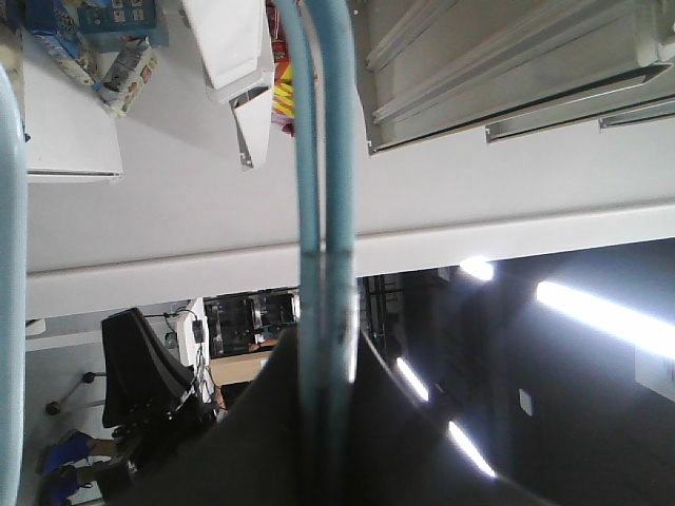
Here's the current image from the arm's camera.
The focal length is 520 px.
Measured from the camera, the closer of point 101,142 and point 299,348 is point 299,348.
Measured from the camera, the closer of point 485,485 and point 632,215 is point 485,485.
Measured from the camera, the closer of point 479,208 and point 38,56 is point 38,56.
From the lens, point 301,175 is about 3.6 inches away.
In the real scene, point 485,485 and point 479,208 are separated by 56.6 inches, point to point.
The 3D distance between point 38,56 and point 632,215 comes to 59.6 inches.
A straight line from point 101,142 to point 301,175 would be 39.5 inches long.
